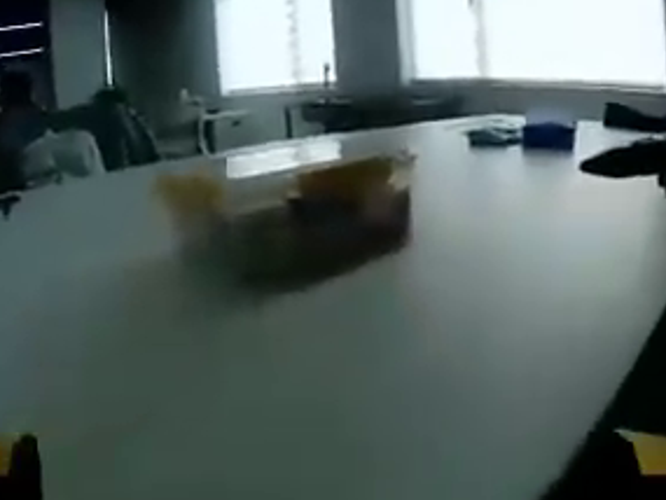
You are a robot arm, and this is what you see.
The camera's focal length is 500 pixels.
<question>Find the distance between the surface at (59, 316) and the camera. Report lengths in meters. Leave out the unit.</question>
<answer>0.37</answer>
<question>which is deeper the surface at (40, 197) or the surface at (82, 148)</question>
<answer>surface at (82, 148)</answer>
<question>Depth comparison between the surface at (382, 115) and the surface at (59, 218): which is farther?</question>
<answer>surface at (382, 115)</answer>
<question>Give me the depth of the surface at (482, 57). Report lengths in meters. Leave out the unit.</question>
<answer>2.97</answer>
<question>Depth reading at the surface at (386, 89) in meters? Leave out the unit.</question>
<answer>3.52</answer>
